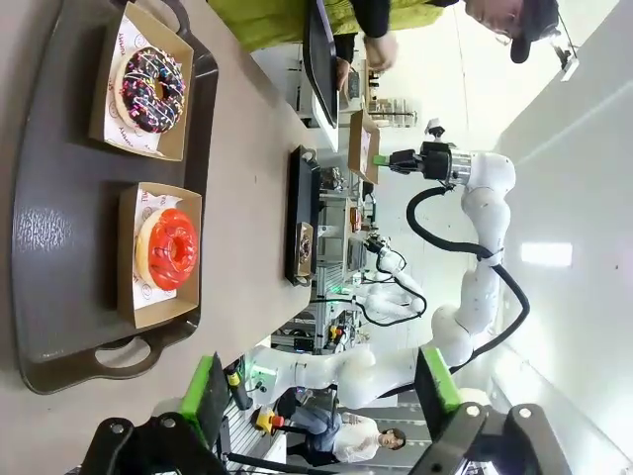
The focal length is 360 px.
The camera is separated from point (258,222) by 746mm.
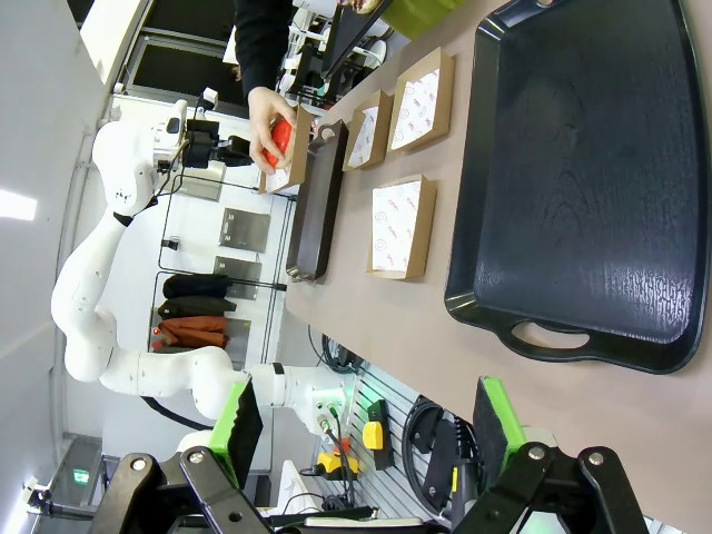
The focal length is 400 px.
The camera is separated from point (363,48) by 2998mm.
